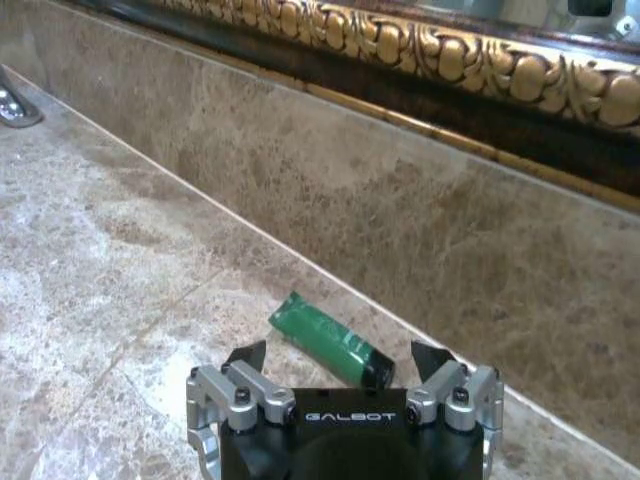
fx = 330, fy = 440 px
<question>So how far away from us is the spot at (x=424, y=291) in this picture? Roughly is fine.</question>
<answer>0.26m.</answer>
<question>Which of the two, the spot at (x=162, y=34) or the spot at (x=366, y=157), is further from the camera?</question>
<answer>The more distant is the spot at (x=162, y=34).</answer>
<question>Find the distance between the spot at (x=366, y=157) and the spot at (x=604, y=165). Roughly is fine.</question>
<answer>I'd say 0.14m.</answer>
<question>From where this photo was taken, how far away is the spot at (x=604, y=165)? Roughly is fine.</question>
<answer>Around 0.17m.</answer>
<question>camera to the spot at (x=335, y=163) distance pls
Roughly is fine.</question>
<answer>It's roughly 0.27m from the lens.</answer>
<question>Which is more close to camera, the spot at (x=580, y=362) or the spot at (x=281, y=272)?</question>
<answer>Pretty sure it's the spot at (x=580, y=362).</answer>
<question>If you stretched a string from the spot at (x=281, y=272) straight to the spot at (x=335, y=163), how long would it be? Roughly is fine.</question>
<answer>Around 0.10m, point to point.</answer>
